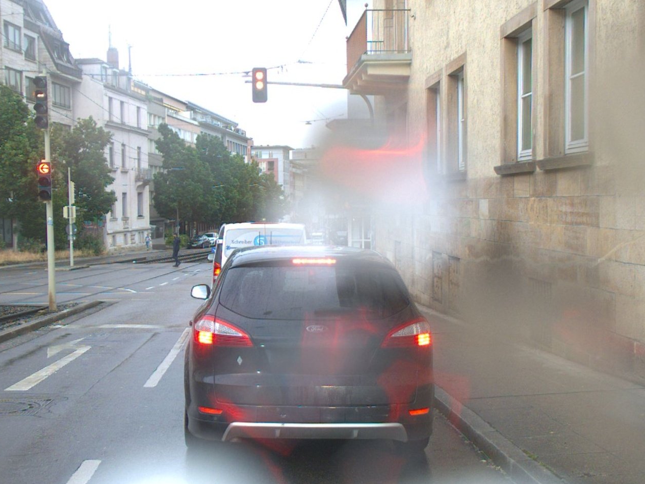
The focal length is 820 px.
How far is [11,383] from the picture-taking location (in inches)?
346

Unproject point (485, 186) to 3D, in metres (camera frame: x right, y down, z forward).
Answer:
(2.55, -0.82, 13.12)

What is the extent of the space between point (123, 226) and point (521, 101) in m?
66.5

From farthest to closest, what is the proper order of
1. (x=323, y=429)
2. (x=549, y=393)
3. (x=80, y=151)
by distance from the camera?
(x=80, y=151) > (x=549, y=393) > (x=323, y=429)

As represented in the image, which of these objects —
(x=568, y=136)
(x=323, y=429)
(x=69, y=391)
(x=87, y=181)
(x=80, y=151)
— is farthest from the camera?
(x=80, y=151)

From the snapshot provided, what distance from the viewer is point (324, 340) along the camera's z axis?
525 centimetres

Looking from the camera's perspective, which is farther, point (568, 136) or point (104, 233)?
point (104, 233)

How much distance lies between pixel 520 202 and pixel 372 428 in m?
6.78

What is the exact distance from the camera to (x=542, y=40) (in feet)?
34.6

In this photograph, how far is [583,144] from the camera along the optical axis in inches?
390

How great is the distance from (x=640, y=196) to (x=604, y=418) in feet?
7.75

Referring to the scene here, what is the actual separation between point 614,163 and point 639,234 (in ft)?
2.81

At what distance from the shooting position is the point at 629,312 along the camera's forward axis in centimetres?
824

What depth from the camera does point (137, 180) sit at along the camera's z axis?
258 feet

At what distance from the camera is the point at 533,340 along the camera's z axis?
11.0 meters

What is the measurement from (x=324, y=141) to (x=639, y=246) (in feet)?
56.5

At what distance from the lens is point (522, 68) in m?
11.9

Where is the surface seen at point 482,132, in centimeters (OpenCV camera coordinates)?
(255, -167, 1335)

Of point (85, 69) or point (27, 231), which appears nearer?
point (27, 231)

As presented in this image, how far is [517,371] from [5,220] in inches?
2278

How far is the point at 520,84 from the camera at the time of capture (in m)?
11.9

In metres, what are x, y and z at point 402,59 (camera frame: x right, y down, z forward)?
(1.78, -3.93, 18.70)

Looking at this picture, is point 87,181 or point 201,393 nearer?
point 201,393
